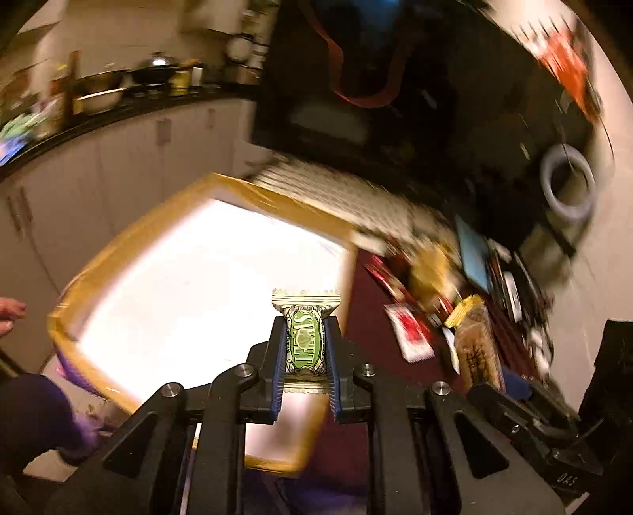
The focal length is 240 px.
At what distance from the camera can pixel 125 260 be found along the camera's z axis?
8.05 inches

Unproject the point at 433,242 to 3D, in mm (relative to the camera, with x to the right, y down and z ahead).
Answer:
(239, -32, 412)

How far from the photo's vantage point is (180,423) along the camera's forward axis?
5.5 cm

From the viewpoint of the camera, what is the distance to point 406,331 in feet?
0.87

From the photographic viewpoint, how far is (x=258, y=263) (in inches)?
11.49

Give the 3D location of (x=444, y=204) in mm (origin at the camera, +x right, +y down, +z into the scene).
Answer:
(301, -119, 458)

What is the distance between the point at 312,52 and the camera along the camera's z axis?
0.31m

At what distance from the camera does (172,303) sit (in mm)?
214

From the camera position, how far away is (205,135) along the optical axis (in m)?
1.26

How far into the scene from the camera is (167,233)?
0.887ft

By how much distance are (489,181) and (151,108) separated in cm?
122.3

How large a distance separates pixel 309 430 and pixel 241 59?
2.03 metres

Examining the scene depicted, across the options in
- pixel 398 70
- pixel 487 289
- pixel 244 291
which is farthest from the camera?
pixel 487 289

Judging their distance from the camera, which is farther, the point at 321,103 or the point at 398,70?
the point at 321,103

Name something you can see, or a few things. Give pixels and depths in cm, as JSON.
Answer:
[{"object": "small green-and-cream sweet packet", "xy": [305, 337], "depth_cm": 10.8}]

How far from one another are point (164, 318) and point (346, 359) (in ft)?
0.62

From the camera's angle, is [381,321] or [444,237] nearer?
[381,321]

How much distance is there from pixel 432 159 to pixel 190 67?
135.0 cm
